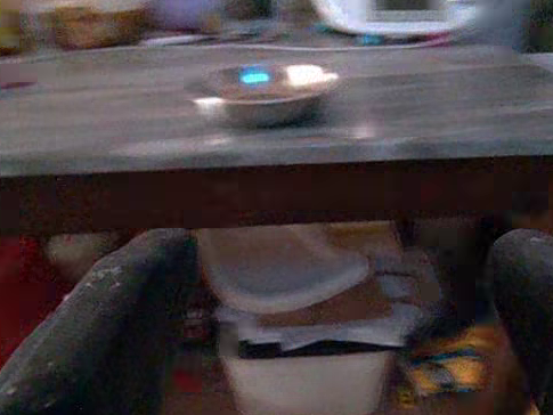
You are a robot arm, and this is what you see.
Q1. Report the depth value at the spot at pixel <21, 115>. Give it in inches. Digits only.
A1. 18.0

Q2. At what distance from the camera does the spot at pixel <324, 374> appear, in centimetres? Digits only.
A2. 82.0

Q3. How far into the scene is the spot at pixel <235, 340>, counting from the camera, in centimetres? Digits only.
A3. 81.2

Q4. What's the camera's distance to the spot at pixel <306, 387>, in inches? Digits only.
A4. 33.0

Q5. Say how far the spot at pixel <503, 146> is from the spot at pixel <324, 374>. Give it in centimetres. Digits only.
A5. 57.9

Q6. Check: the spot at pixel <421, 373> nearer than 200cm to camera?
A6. Yes.

